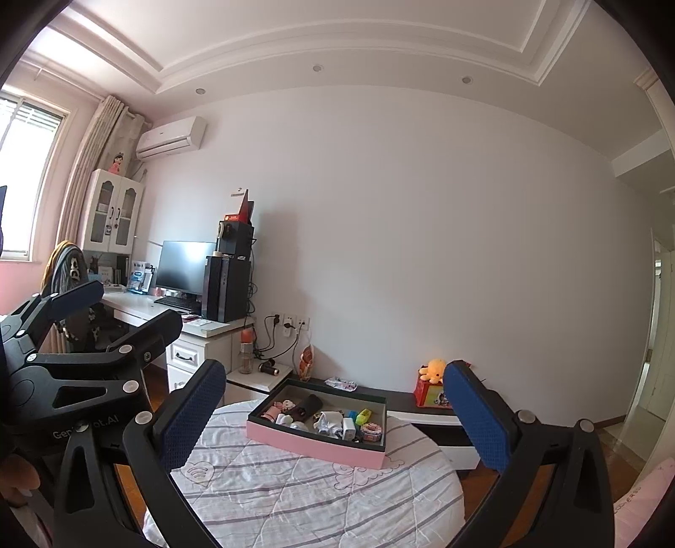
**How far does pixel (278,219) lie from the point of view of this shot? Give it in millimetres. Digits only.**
1683

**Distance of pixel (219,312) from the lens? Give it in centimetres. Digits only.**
138.1

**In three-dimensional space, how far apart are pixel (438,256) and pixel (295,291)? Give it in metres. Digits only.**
0.934

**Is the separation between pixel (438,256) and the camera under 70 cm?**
no

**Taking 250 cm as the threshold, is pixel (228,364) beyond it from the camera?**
no

